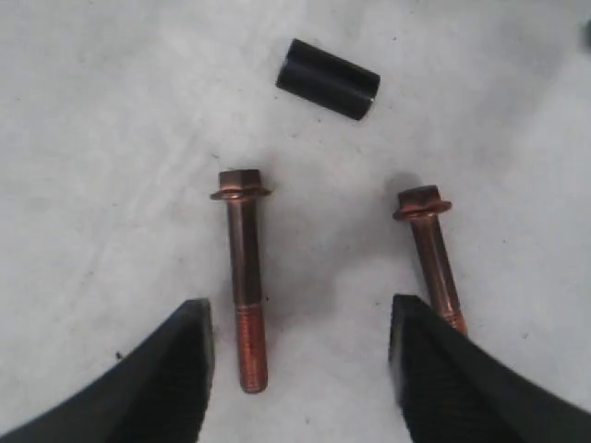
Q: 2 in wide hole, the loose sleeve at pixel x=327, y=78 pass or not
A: Yes.
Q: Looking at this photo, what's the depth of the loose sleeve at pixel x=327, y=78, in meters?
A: ~0.154 m.
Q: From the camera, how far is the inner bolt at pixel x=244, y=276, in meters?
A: ~0.143 m.
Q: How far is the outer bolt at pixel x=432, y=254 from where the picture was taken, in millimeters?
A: ~155 mm.
